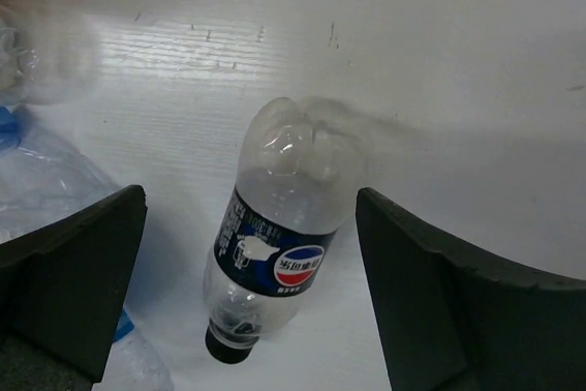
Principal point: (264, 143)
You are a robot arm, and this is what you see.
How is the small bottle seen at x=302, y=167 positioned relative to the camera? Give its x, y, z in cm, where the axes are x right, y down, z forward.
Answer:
(1.6, 1.0, 17.7)
